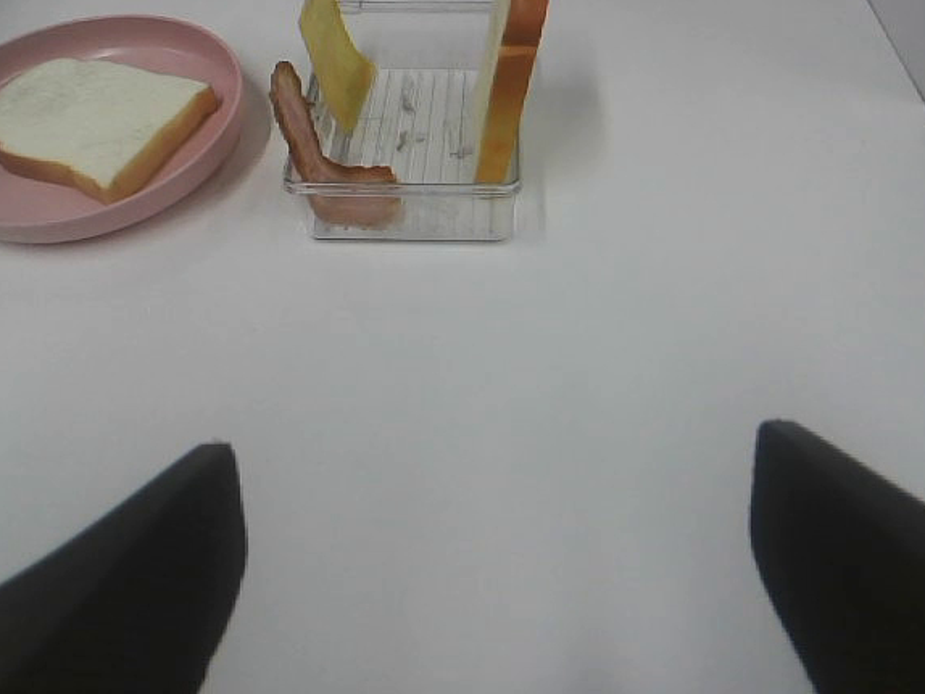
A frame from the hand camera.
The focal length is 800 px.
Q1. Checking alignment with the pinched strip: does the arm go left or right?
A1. Left.

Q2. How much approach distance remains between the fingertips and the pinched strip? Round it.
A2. 0.34 meters.

